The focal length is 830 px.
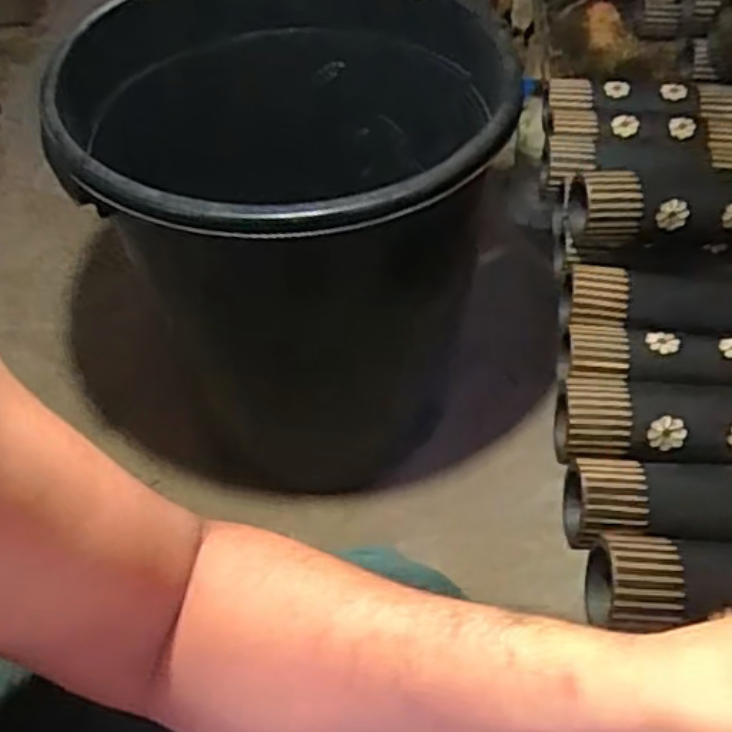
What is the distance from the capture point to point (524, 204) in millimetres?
1516

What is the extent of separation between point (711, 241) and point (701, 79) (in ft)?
0.833

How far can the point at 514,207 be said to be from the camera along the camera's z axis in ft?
5.031

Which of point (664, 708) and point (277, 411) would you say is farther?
point (277, 411)

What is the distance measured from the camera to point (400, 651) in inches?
11.99

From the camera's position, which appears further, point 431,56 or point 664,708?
point 431,56

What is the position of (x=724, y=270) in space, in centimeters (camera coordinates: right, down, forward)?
(26.9, -7.2, 61.0)

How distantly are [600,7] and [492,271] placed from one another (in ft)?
1.865

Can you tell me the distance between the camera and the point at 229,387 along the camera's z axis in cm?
129.9

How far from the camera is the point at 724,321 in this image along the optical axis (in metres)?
0.579

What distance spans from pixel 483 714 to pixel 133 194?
58.1 cm

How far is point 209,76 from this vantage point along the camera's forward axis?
1152 millimetres

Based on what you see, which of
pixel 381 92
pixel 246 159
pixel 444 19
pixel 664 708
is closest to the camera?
pixel 664 708

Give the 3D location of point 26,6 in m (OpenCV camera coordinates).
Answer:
(-0.691, -0.734, 1.787)

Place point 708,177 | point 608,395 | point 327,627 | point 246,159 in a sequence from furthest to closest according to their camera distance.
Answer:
point 246,159, point 708,177, point 608,395, point 327,627

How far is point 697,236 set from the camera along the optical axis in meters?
0.609

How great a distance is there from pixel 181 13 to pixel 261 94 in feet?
0.450

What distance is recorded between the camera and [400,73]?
103.8cm

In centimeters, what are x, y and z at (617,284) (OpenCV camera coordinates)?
(18.3, -5.9, 59.8)

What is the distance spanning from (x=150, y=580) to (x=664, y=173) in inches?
19.88

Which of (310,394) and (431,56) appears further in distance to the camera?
(310,394)

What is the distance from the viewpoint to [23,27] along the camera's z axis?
1808 millimetres

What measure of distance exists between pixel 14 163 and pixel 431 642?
1.626 meters
